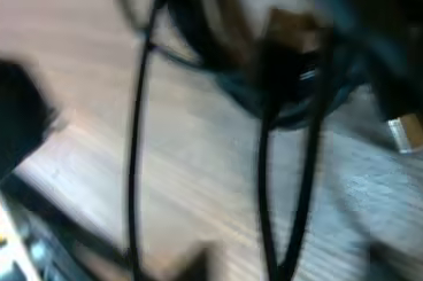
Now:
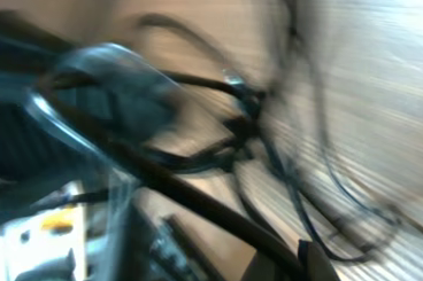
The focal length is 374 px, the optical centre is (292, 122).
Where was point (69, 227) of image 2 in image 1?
[1, 242]
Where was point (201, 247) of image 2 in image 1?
[90, 266]
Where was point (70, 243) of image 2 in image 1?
[10, 256]
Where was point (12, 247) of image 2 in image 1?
out of view
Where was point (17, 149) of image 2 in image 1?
moved
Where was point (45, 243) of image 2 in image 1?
out of view
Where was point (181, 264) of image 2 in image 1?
out of view
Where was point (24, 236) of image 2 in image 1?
out of view
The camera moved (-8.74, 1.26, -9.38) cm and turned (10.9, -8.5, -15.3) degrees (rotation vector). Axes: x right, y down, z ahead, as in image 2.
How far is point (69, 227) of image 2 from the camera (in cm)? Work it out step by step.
Same point in image 1: (1, 242)
Lens distortion: too large to triangulate
Estimated depth ≈ 207.6 cm
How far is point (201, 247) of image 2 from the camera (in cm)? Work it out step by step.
Same point in image 1: (90, 266)
Lens distortion: small
Corrected for the turn = (90, 266) rotated by (-10.9, 8.5, 15.3) degrees = (104, 285)
Parallax in x = 104 - 201 = -97 px
Pixels from centre = 104 - 292 = -188 px
Depth = (focal length · move right - pixels from centre · move ahead) / parallax = (374 · (-8.74) - (-188) · (-9.38)) / (-97) = (-3268.76 - 1763.44) / (-97) = -5032.2 / (-97) = 51.9 cm
